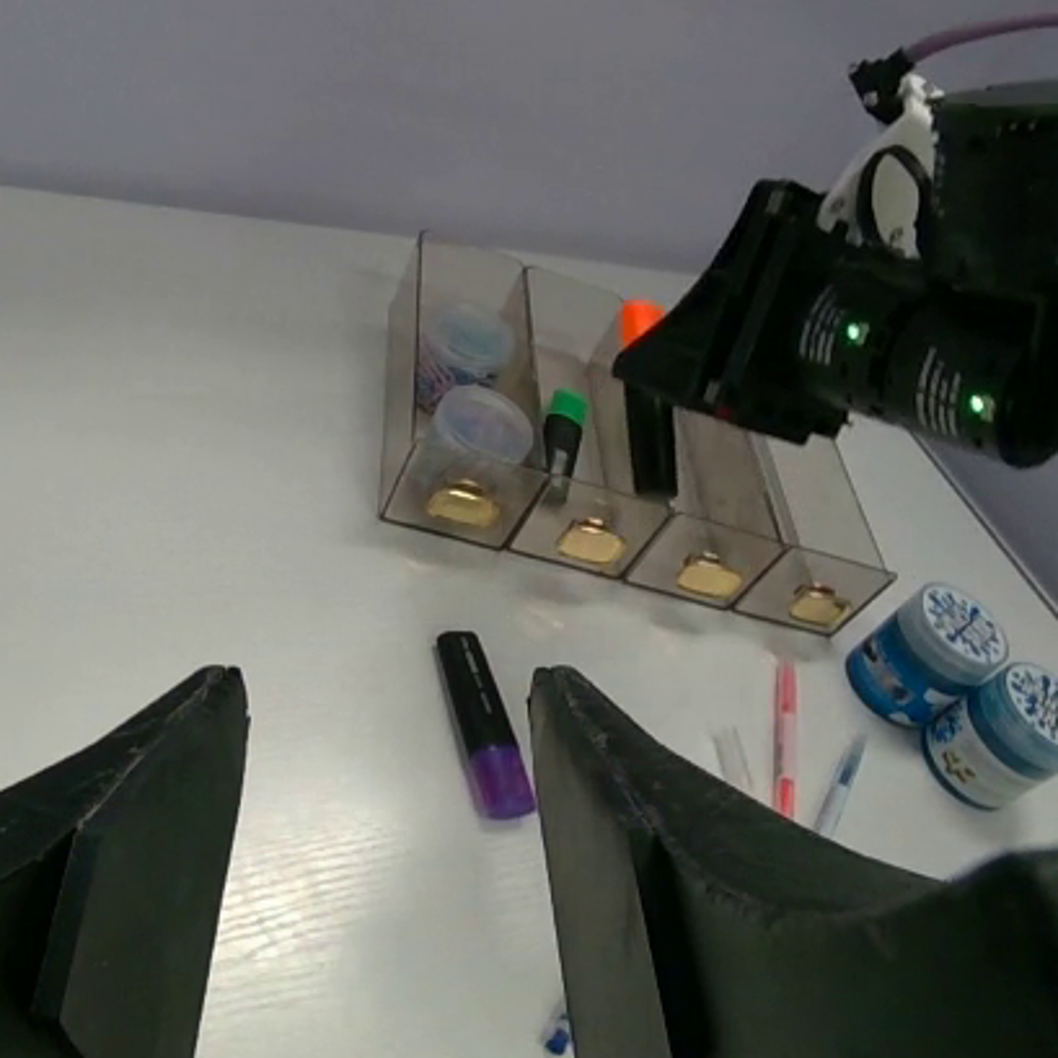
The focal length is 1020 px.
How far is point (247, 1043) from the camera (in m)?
0.38
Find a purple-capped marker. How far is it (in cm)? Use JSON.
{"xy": [500, 779], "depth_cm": 47.5}
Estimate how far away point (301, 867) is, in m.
0.43
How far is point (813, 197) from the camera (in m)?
0.41
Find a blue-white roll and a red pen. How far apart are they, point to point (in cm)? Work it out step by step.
Blue-white roll: at (1023, 725), depth ~ 56.3 cm
Red pen: at (787, 668), depth ~ 62.1 cm
Gap across the image ~ 11.6 cm
Depth gap = 62.1 - 56.3 = 5.8 cm
Total distance = sqrt(gap across the image**2 + depth gap**2) = sqrt(11.6**2 + 5.8**2) = 13.0 cm
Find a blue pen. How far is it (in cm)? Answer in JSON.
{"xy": [839, 798], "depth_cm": 56.5}
